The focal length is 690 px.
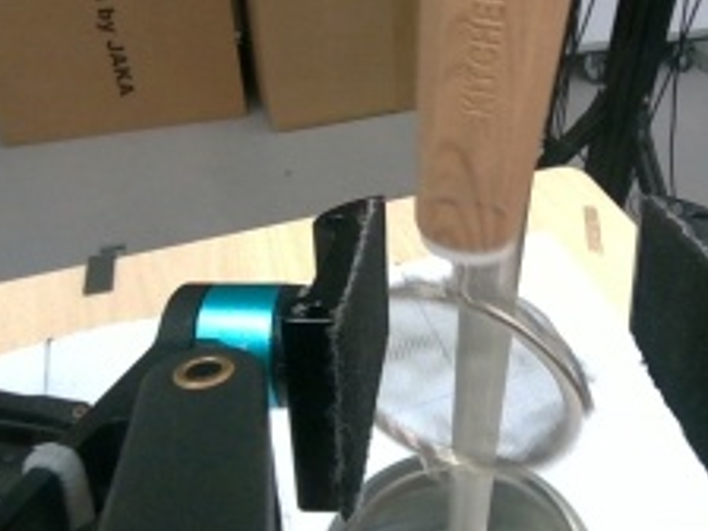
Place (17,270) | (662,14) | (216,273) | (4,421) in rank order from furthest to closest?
(17,270), (662,14), (216,273), (4,421)

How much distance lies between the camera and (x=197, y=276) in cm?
56.4

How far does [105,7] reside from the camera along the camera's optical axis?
5.530 feet

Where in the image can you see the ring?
(561, 361)

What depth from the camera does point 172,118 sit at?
192.4 cm

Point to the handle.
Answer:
(491,39)

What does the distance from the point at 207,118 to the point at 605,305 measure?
1.63 m

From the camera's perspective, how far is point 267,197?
5.607ft

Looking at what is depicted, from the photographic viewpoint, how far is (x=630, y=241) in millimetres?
571

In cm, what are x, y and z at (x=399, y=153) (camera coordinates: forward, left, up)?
(184.9, -12.9, 30.5)

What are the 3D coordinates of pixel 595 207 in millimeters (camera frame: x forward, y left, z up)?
(613, -225, 54)

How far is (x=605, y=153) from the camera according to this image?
1406 millimetres

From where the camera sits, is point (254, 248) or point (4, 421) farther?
point (254, 248)

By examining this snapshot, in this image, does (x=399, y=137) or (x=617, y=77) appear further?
(x=399, y=137)

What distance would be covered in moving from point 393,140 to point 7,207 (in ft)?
3.13

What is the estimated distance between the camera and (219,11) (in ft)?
5.81

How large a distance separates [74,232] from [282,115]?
617 mm

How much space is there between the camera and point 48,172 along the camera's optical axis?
70.92 inches

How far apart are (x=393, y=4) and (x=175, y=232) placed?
818 mm
